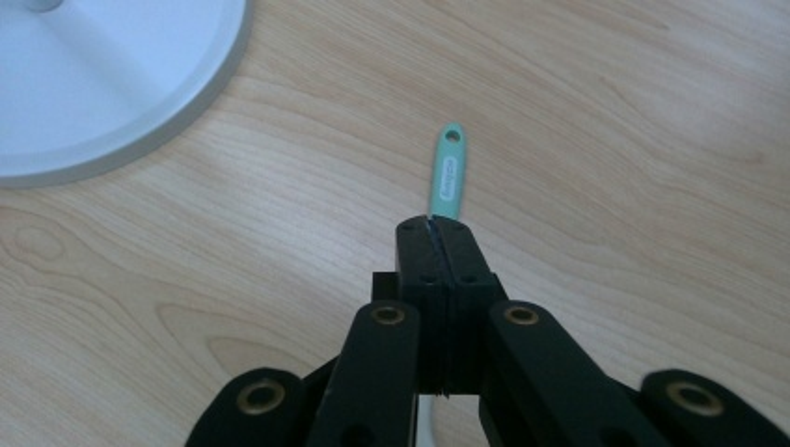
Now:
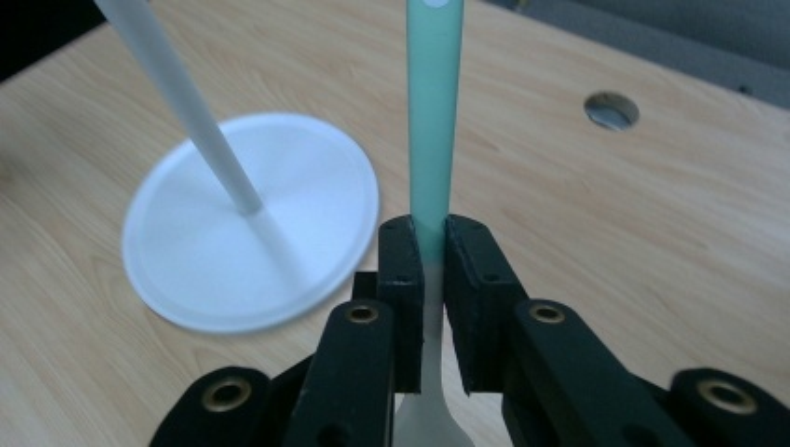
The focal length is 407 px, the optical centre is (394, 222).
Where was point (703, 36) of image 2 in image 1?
out of view
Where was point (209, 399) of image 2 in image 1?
on the gripper
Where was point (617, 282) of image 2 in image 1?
[569, 71]
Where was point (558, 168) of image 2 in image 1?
out of view
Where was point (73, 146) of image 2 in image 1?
out of view
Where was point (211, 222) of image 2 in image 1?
out of view
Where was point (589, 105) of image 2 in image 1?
out of view
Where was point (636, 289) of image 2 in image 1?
[591, 78]
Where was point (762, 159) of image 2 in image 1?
out of view
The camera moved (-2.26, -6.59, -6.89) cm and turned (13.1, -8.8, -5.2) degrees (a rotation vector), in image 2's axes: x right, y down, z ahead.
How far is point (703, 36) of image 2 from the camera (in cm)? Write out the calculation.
In image 1: out of view, so can't triangulate
Depth by eye ≈ 132.1 cm
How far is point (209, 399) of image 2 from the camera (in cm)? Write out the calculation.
In image 1: it moves with the camera, so can't triangulate
Depth by eye ≈ 5.5 cm
